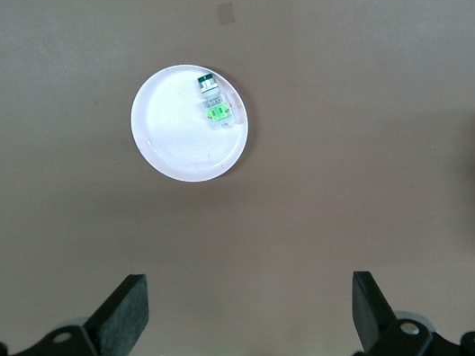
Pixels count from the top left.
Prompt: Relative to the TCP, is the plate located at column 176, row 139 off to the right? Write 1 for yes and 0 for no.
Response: 0

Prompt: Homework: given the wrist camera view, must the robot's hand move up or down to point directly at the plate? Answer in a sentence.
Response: Move the hand up.

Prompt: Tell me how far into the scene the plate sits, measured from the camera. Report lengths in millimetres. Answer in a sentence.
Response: The plate sits about 568 mm away.

